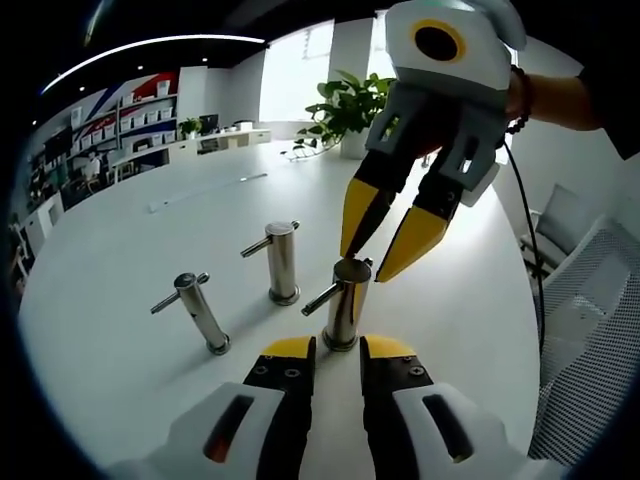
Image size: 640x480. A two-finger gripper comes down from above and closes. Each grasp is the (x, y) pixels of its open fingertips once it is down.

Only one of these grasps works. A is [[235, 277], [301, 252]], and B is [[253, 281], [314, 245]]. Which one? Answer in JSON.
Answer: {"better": "A", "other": "finger_hits_object"}

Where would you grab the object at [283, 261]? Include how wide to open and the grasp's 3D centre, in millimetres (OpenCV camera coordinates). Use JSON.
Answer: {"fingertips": [[242, 264], [321, 266]], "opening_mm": 59, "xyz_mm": [-38, 16, 152]}

